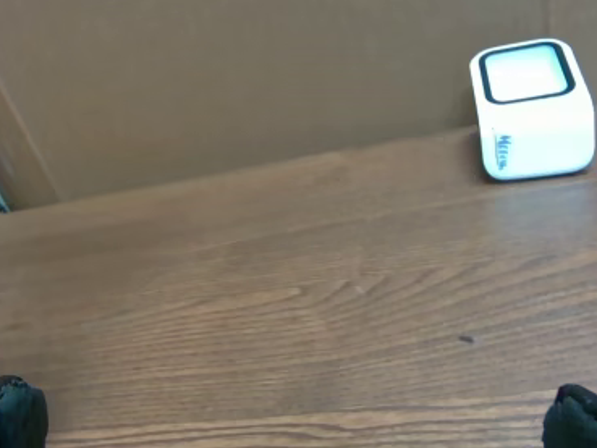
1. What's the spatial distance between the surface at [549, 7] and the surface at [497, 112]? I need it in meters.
Around 0.164 meters.
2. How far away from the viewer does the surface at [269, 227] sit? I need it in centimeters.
50.5 centimeters from the camera.
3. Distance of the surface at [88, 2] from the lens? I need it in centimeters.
About 59.6 centimeters from the camera.
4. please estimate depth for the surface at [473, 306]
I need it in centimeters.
I'd say 34.8 centimeters.
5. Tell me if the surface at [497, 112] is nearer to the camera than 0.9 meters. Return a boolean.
true
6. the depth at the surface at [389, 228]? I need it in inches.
It's 17.8 inches away.
